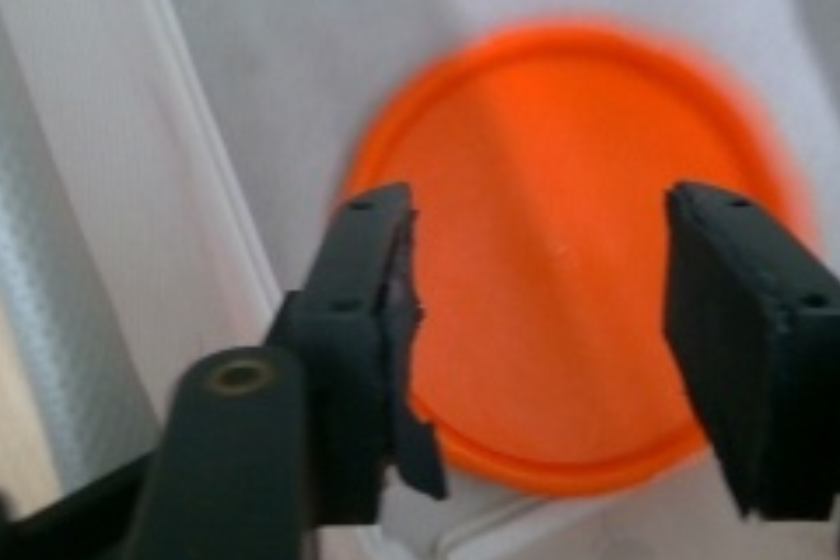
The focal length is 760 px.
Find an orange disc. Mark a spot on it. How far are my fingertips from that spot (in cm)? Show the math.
Where the fingertips would meet: at (538, 233), depth: about 11.2 cm
Orange disc: at (544, 134), depth: about 26.4 cm
Forward = object depth - fingertip depth = 26.4 - 11.2 = 15.2 cm
Right of the fingertips: about 1.4 cm
Down from the fingertips: about -2.5 cm
Straight-line distance = sqrt(forward^2 + right^2 + down^2) = sqrt(15.2^2 + 1.4^2 + (-2.5)^2) = 15.5 cm
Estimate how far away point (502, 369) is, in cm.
25.9
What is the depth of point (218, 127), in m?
0.252
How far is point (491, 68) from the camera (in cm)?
26.2
